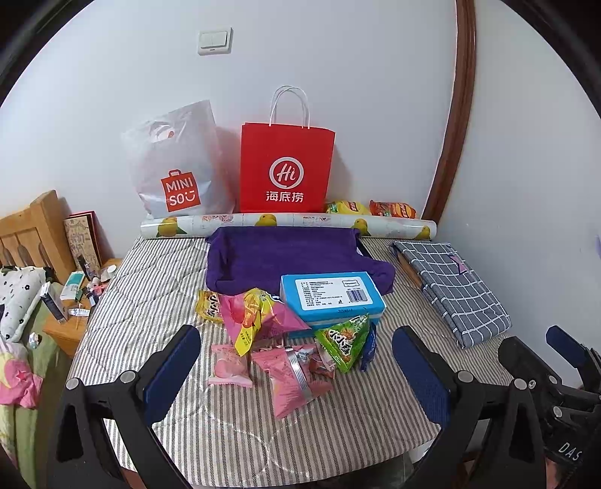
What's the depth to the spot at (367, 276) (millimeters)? 397 mm
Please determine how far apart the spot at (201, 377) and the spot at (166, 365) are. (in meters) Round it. 0.24 m
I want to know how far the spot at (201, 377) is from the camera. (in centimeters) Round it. 27 cm
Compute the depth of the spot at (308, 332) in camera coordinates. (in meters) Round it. 0.34 m
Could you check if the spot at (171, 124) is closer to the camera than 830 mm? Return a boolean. true
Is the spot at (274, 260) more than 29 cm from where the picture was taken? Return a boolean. true
